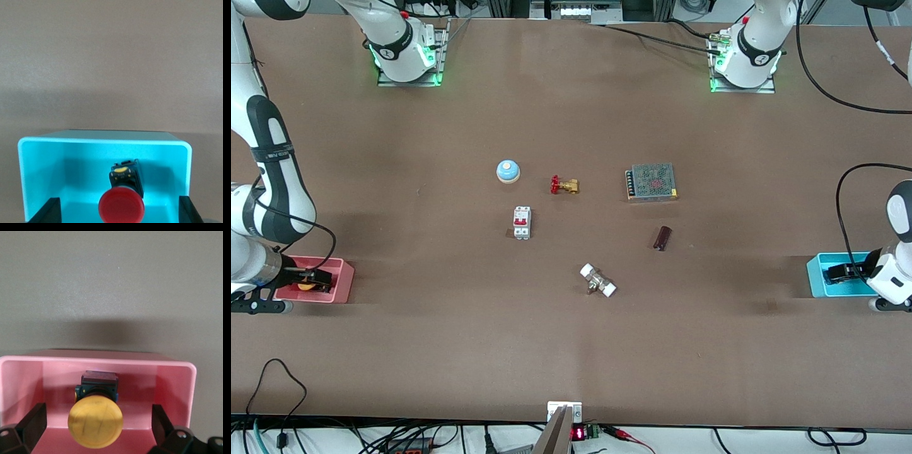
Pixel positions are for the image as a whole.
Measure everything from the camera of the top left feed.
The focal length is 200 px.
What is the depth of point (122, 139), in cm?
17.4
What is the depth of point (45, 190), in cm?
20.9
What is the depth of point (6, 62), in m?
0.230
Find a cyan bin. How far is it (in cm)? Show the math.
Pixel: (106, 138)
Opposite edges: (22, 188), (188, 188)
Apparent span = 188 - 22 = 166 px
True span ≈ 14.7 cm
Depth = focal length * true span / apparent span = 200 * 14.7 / 166 = 17.7 cm
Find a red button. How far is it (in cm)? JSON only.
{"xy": [121, 208], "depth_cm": 16.3}
